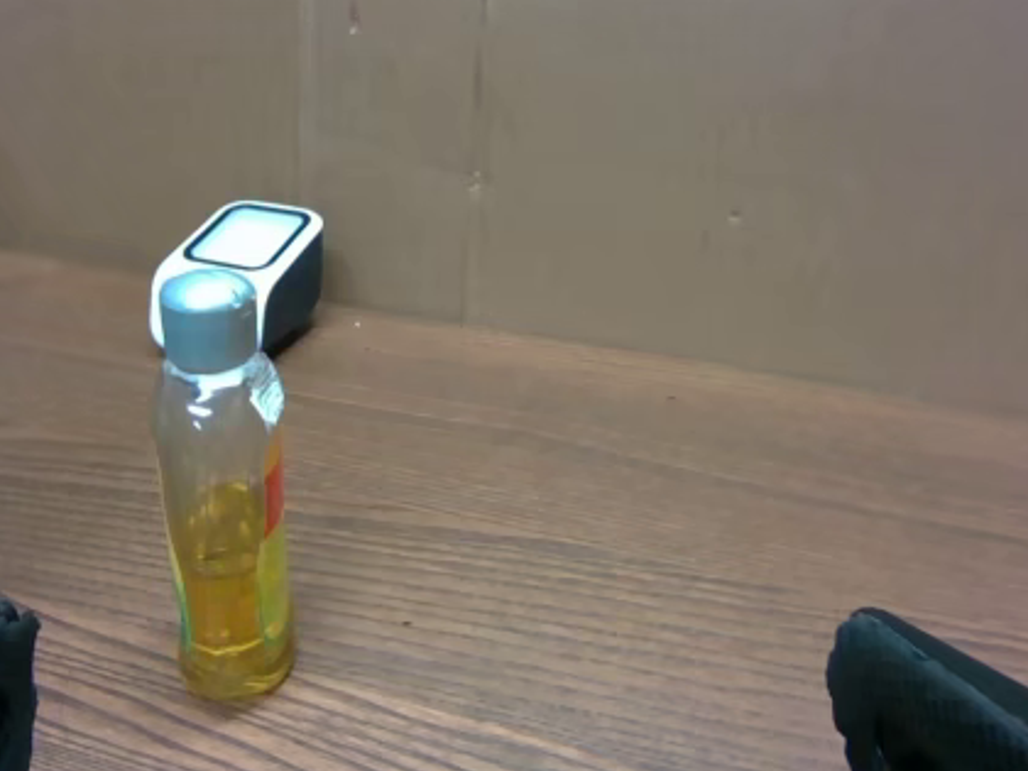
Operator: Can you tell how far the bottle at (219, 390) is from the camera? Use cm. Digits only.
Robot: 26.3
Operator: Can you tell how far the silver cap is from the camera? Use cm. Digits only.
Robot: 25.4
Operator: How wide is the silver cap where the fingers would close on it? Use cm. Digits only.
Robot: 2.9
Operator: Could a parallel gripper set to 2 centimeters close around the bottle at (219, 390)? Write 1 for yes and 0 for no.
Robot: 0
Operator: How far from the bottle at (219, 390) is the silver cap at (206, 297)? Use cm. Digits only.
Robot: 3.1
